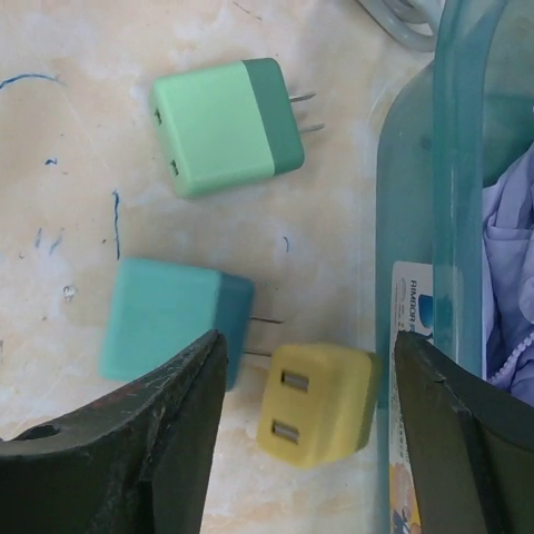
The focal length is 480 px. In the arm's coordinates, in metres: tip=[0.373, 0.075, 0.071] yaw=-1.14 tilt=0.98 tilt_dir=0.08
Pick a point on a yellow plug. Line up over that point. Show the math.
Yellow plug: pixel (322, 388)
Spot straight below the gripper: (256, 323)
Offset right in the picture ~ 0.011 m
Offset up in the picture ~ -0.021 m
Picture right, in the arm's axes = (cos(yaw), sin(yaw)) = (cos(-1.14), sin(-1.14)) = (0.418, -0.909)
Picture up, in the arm's axes = (-sin(yaw), cos(yaw)) = (0.909, 0.418)
Move = offset right * picture right + offset up * picture up = 0.011 * (0.418, -0.909) + (-0.021) * (0.909, 0.418) = (-0.014, -0.019) m
New position = tip + move = (0.373, 0.075) + (-0.014, -0.019) = (0.359, 0.056) m
Length of the move = sqrt((-0.014)**2 + (-0.019)**2) = 0.024 m
Lined up to begin with (within 0.02 m)? 0.024 >= 0.02, so no
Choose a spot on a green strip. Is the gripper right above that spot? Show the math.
Green strip: pixel (263, 69)
Spot straight below the gripper: (256, 323)
Offset right in the picture ~ -0.009 m
Offset up in the picture ~ 0.091 m
Picture right, in the arm's axes = (cos(yaw), sin(yaw)) = (cos(-1.14), sin(-1.14)) = (0.418, -0.909)
Picture up, in the arm's axes = (-sin(yaw), cos(yaw)) = (0.909, 0.418)
Move = offset right * picture right + offset up * picture up = -0.009 * (0.418, -0.909) + 0.091 * (0.909, 0.418) = (0.079, 0.046) m
New position = tip + move = (0.373, 0.075) + (0.079, 0.046) = (0.452, 0.121) m
Length of the move = sqrt(0.079**2 + 0.046**2) = 0.091 m
Lined up (within 0.02 m)? 0.091 >= 0.02, so no
